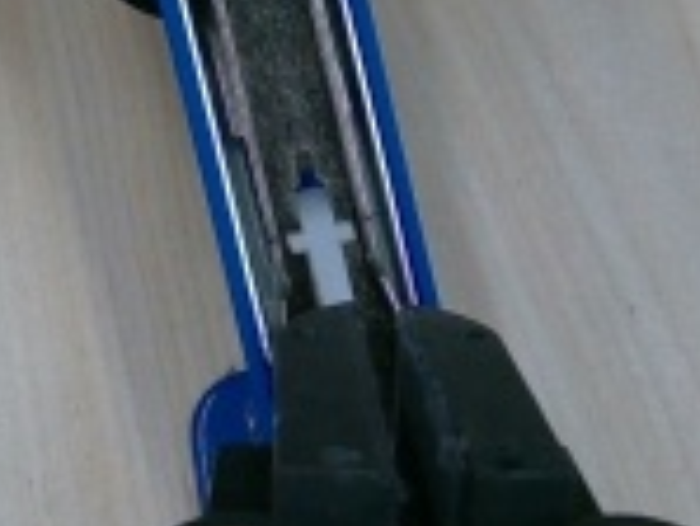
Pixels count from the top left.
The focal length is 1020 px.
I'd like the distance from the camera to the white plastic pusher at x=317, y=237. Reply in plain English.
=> That's 4.4 in.
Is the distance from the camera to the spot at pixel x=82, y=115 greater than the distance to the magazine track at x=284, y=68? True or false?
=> true
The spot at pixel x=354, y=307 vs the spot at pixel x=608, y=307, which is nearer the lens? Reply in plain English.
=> The spot at pixel x=354, y=307 sits closer.
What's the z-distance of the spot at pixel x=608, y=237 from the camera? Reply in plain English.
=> 6.9 in or so.
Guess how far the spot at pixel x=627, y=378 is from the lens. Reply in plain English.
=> 6.6 in from the camera.
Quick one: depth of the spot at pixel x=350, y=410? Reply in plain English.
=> 3.2 in from the camera.
